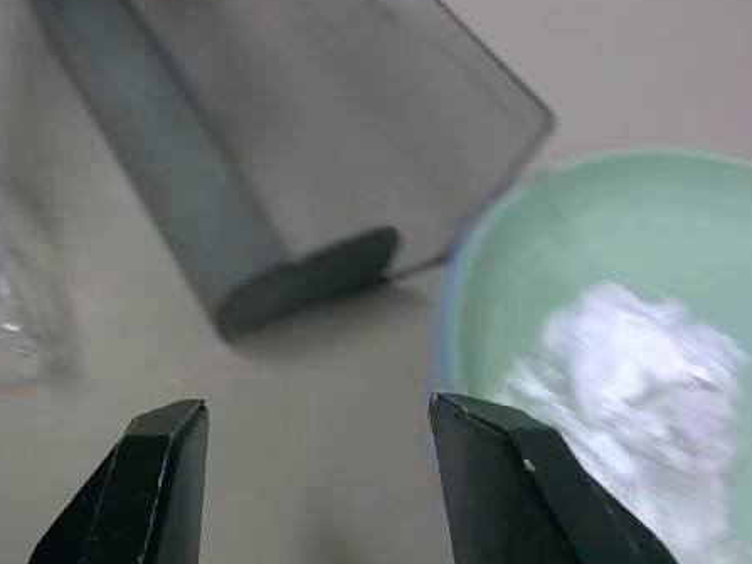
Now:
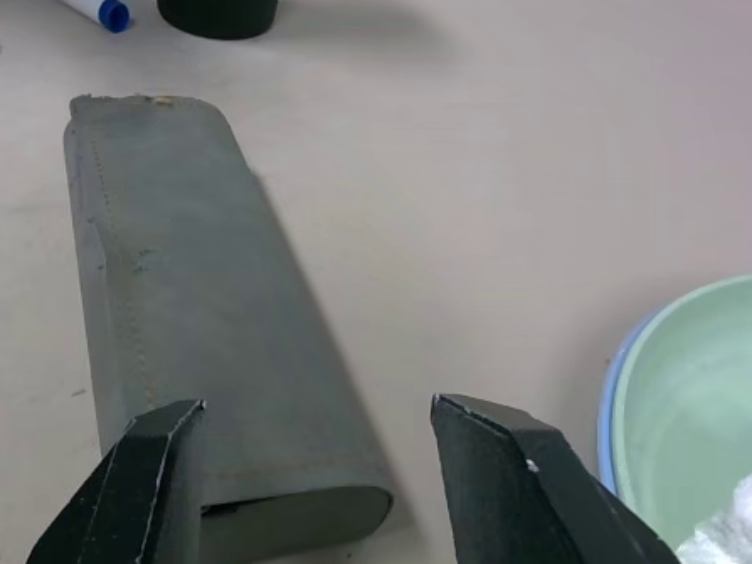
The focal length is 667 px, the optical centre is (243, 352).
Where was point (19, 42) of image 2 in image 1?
out of view
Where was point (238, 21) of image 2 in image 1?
out of view
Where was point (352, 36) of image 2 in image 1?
out of view
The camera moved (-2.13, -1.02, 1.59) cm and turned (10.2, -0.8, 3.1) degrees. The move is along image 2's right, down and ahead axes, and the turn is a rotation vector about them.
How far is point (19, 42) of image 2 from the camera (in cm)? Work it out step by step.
Match in image 1: out of view, so can't triangulate
Depth ≈ 28.7 cm
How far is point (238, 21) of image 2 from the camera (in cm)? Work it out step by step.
Match in image 1: out of view, so can't triangulate
Depth ≈ 29.9 cm
